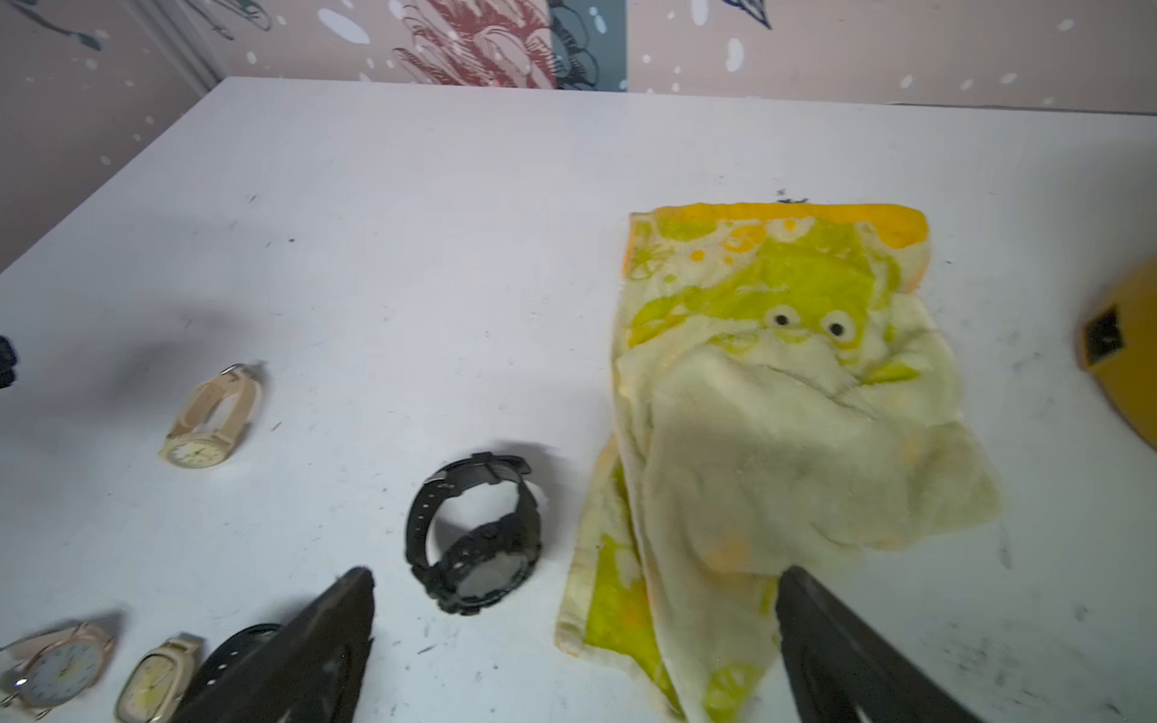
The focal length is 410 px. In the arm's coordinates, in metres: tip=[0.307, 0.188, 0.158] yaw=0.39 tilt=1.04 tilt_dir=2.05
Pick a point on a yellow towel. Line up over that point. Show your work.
Yellow towel: at (781, 438)
Where the gripper would land: (615, 615)
Error right in the image ≈ 0.100 m
Error up in the image ≈ 0.082 m
Image right, in the arm's axes = (cos(yaw), sin(yaw)) = (cos(0.39), sin(0.39)) = (0.925, 0.380)
Image up, in the arm's axes = (-sin(yaw), cos(yaw)) = (-0.380, 0.925)
Move = error right × image right + error up × image up = 0.100 × (0.925, 0.380) + 0.082 × (-0.380, 0.925) = (0.061, 0.114) m
New position = tip + move = (0.307, 0.188) + (0.061, 0.114) = (0.368, 0.302) m
Length of the move = √(0.061² + 0.114²) = 0.129 m
Lined up to begin with (within 0.02 m)? 0.129 ≥ 0.02, so no
